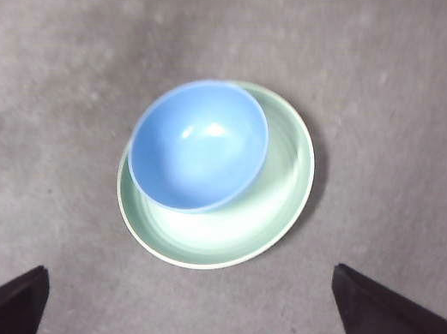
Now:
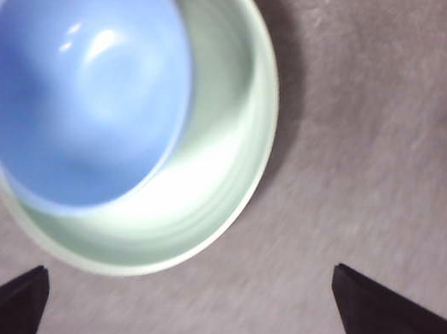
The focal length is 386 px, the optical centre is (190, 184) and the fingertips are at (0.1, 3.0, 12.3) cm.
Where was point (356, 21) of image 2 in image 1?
[357, 134]
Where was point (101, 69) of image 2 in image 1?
[203, 150]
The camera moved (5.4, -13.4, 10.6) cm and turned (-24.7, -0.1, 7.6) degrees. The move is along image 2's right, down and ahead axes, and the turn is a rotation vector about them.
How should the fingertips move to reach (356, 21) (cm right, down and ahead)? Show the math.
Same point in image 1: (357, 134)
Lens distortion: small
With the camera's turn undone = (357, 134) rotated by (24.7, 0.1, -7.6) degrees = (367, -86)
Parallax in y = -86 - 21 = -107 px
Pixels from centre = -86 - 184 = -270 px
Depth = (focal length · move down - pixels from centre · move ahead) / parallax = (386 · (-13.4) - (-270) · 10.6) / (-107) = (-5172.4 - (-2862)) / (-107) = -2310.4 / (-107) = 21.6 cm
Right of the camera = (x - centre x) · depth / focal length = (356 - 190) · 21.6 / 386 = 9.3 cm
Down from the camera = (y - centre y) · depth / focal length = (21 - 184) · 21.6 / 386 = -9.1 cm
From the fingertips = (right, down, depth) - fingertips = (9.3, -9.1, 21.6) - (0.1, 3.0, 12.3) = (9.2, -12.1, 9.3) cm
Would closing now pinch that exact spot? no
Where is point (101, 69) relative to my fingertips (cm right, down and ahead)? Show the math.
Same point in image 1: (203, 150)
Lens distortion: small
With the camera's turn undone = (203, 150) rotated by (24.7, 0.1, -7.6) degrees = (188, -38)
Parallax in y = -38 - 69 = -107 px
Pixels from centre = -38 - 184 = -222 px
Depth = (focal length · move down - pixels from centre · move ahead) / parallax = (386 · (-13.4) - (-222) · 10.6) / (-107) = (-5172.4 - (-2353.2)) / (-107) = -2819.2 / (-107) = 26.3 cm
Right of the camera = (x - centre x) · depth / focal length = (101 - 190) · 26.3 / 386 = -6.1 cm
Down from the camera = (y - centre y) · depth / focal length = (69 - 184) · 26.3 / 386 = -7.8 cm
From the fingertips = (right, down, depth) - fingertips = (-6.1, -7.8, 26.3) - (0.1, 3.0, 12.3) = (-6.2, -10.8, 14.0) cm
Would closing now pinch that exact spot? no
